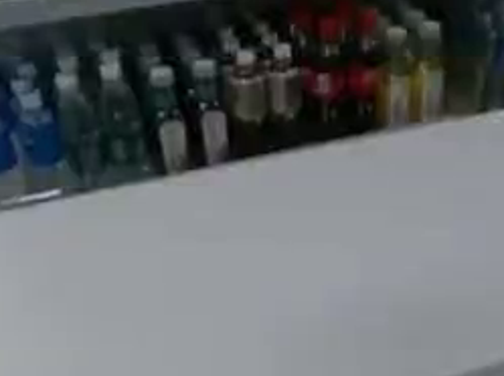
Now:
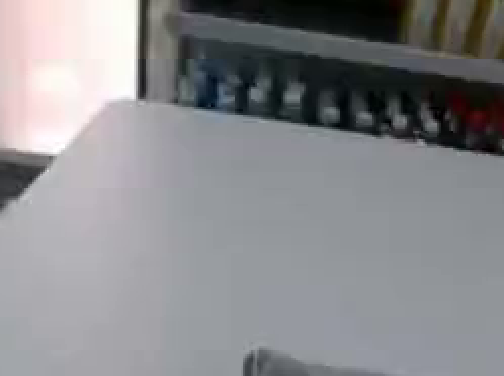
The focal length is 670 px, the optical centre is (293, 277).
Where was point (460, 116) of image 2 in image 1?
[308, 28]
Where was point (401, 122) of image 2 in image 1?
[246, 57]
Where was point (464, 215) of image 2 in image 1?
out of view
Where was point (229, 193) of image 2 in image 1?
out of view
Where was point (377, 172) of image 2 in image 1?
[358, 220]
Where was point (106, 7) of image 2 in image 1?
out of view
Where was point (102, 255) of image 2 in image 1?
out of view
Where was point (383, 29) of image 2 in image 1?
out of view
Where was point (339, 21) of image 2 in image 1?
out of view
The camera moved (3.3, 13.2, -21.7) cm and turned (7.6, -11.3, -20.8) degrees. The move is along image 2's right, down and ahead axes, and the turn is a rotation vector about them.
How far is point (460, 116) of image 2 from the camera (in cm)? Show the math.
Same point in image 1: (308, 28)
Lens distortion: small
Corrected for the turn = (308, 28) rotated by (-7.6, 11.3, 20.8) degrees = (509, 161)
Disparity in x = 509 − 460 = 49 px
Pixels from centre = 509 − 293 = 216 px
Depth = (focal length × move right − pixels from centre × move ahead) ÷ disparity = (670 × 3.3 − 216 × (-21.7)) ÷ 49 = (2211 − (-4687.2)) ÷ 49 = 6898.2 ÷ 49 = 140.8 cm
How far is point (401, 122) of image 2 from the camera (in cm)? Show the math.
Same point in image 1: (246, 57)
Lens distortion: small
Corrected for the turn = (246, 57) rotated by (-7.6, 11.3, 20.8) degrees = (440, 169)
Disparity in y = 169 − 122 = 47 px
Pixels from centre = 169 − 277 = -108 px
Depth = (focal length × move down − pixels from centre × move ahead) ÷ disparity = (670 × 13.2 − (-108) × (-21.7)) ÷ 47 = (8844 − 2343.6) ÷ 47 = 6500.4 ÷ 47 = 138.3 cm
